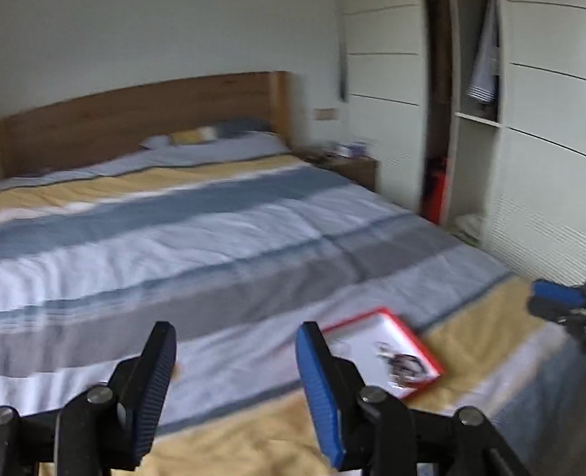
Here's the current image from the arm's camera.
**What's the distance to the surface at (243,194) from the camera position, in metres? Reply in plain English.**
Estimated at 1.38 m.

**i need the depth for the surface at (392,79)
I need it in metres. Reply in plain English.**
The camera is 1.88 m from the surface at (392,79).

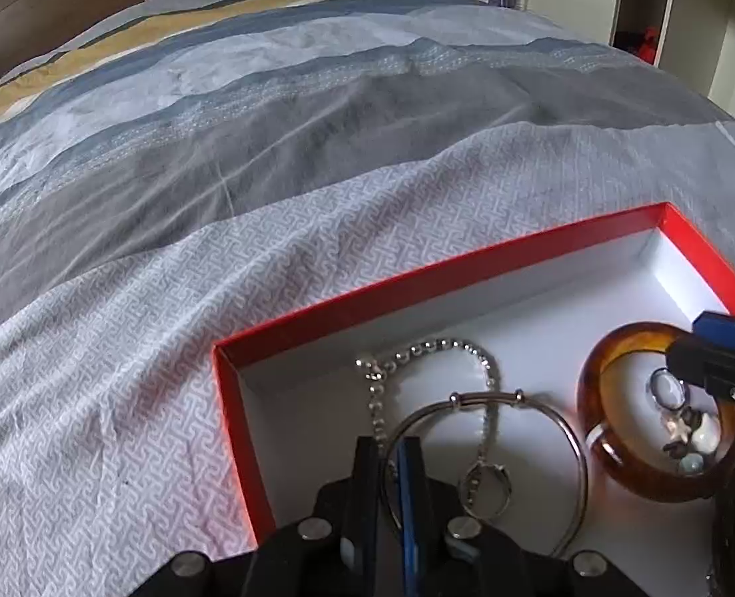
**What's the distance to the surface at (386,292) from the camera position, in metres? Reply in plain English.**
Estimated at 0.13 m.

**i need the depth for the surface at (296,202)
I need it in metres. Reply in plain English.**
The camera is 0.21 m from the surface at (296,202).

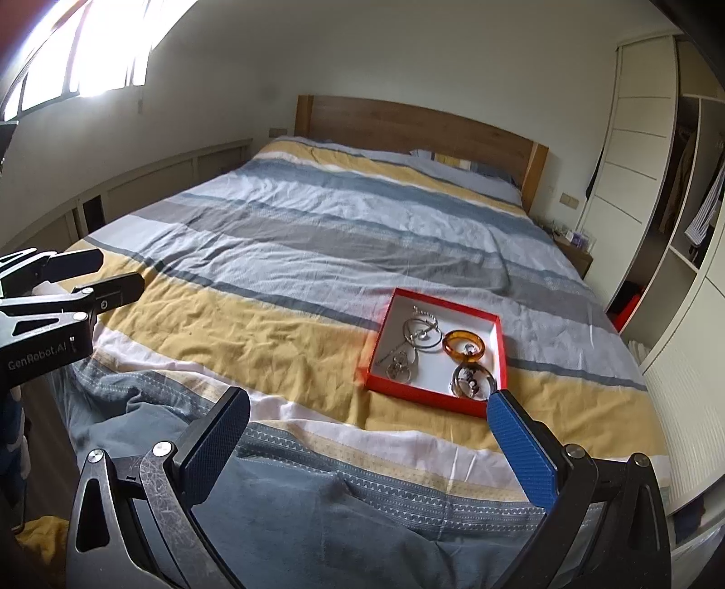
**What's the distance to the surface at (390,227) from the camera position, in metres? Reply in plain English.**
Estimated at 0.82 m.

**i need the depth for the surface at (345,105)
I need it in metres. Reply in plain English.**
The camera is 1.62 m from the surface at (345,105).

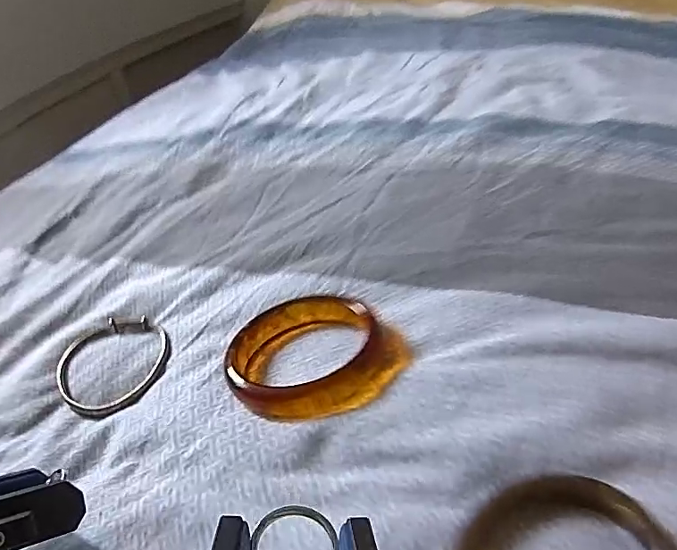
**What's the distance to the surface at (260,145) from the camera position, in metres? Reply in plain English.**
Estimated at 0.53 m.

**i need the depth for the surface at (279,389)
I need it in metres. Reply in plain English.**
The camera is 0.23 m from the surface at (279,389).

